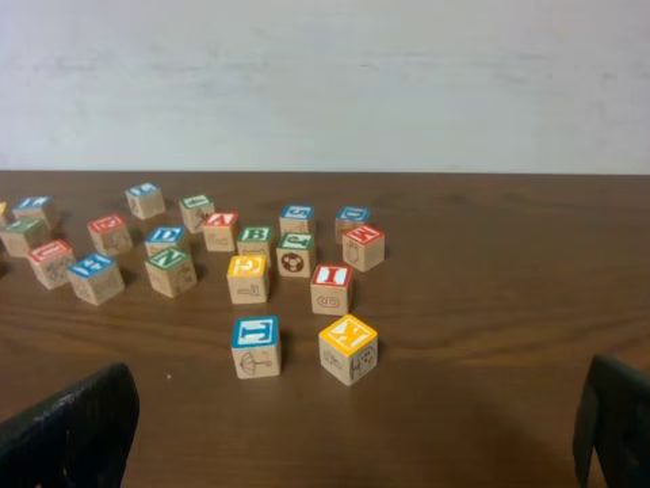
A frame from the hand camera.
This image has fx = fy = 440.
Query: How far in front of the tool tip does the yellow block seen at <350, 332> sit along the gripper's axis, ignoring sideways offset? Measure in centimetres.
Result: approximately 18.1 cm
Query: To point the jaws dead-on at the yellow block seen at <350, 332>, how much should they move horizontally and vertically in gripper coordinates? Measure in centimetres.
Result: 0.3 cm left and 11.3 cm down
